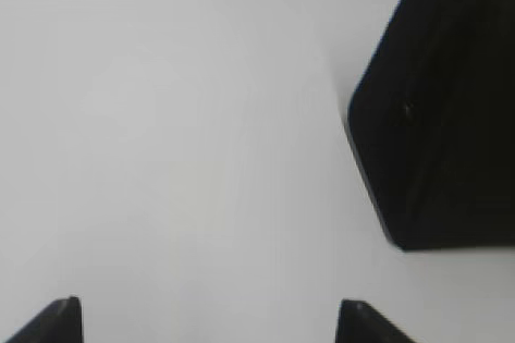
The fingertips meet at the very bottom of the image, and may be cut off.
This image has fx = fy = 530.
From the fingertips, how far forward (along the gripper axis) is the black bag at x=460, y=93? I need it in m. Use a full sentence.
Moving straight along its axis, the tool tip reaches the level of the black bag at x=460, y=93 after 0.221 m.
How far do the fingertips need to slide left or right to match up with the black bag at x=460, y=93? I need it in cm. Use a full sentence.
Relative to the jaws, the side-to-side position of the black bag at x=460, y=93 is 15.3 cm to the right.
